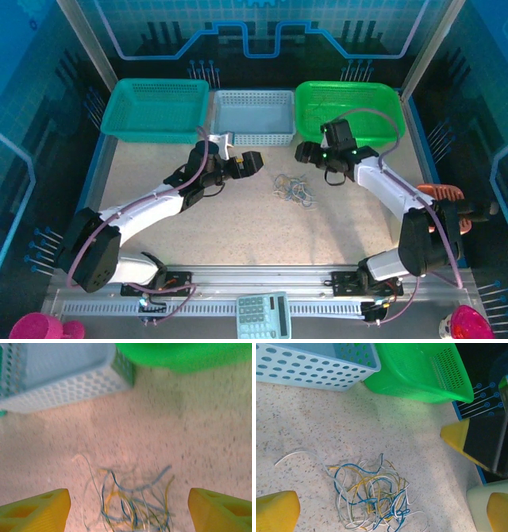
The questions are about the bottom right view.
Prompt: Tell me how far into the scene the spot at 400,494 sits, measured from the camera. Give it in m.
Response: 0.332 m

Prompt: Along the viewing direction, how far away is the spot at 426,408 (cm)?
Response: 51.4 cm

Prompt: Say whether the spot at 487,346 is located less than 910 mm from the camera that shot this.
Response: Yes

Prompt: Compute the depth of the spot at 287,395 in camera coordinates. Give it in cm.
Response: 26.0 cm

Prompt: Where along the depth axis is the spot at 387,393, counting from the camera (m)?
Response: 0.381 m

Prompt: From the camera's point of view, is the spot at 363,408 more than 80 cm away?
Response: No

